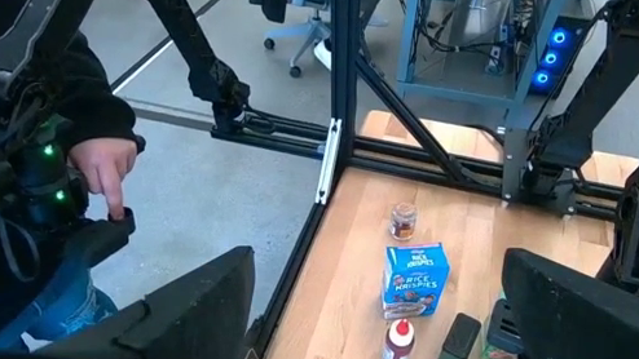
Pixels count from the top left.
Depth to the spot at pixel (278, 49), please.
2.80m.

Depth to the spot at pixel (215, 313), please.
0.08m.

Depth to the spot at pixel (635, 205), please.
0.29m.

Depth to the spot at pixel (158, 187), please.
1.97m.

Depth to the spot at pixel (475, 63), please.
2.21m.

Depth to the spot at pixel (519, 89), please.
1.97m.

